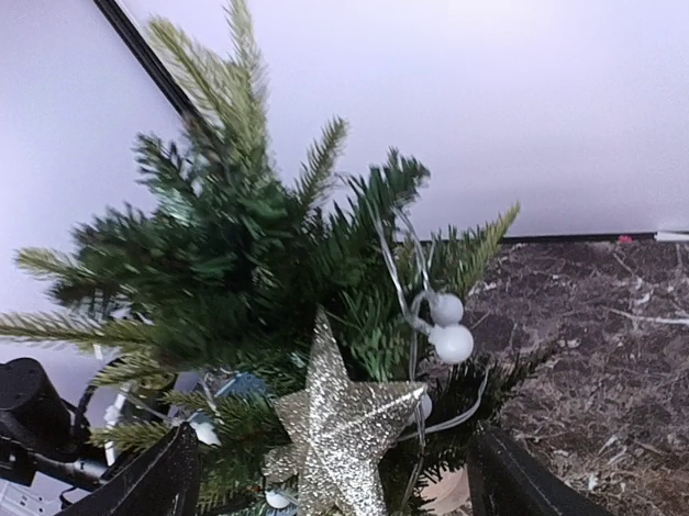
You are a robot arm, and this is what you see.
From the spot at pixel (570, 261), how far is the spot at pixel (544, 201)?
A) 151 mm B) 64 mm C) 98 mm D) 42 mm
C)
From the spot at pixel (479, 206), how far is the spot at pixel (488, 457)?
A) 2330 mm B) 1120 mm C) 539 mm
C)
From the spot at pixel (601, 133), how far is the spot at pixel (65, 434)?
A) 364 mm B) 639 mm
B)
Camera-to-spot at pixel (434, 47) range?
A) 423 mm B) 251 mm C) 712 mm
A)
